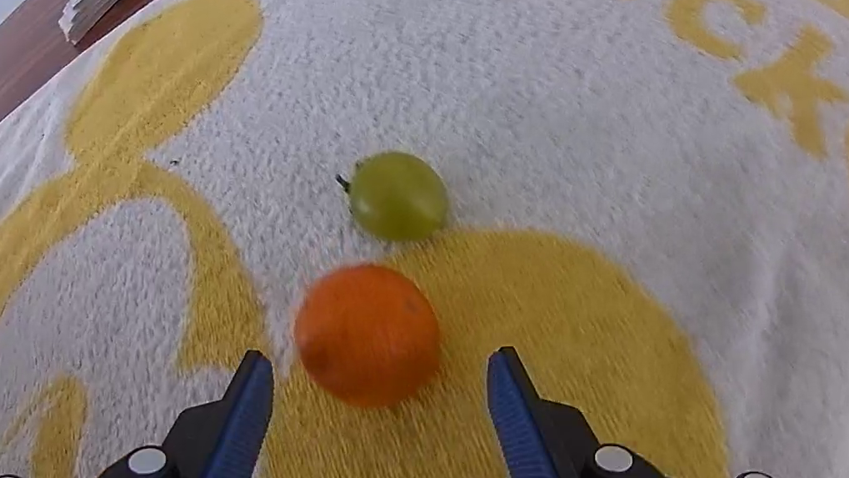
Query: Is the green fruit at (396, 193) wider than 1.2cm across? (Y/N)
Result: Y
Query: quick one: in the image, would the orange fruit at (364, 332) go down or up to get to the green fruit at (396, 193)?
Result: Up
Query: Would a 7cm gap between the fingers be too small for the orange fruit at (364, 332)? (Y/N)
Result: N
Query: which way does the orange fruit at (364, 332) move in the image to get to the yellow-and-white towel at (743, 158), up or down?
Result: Up
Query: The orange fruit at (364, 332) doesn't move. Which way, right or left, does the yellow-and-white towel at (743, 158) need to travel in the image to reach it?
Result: Left
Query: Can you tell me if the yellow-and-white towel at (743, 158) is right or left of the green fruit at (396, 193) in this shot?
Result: Right
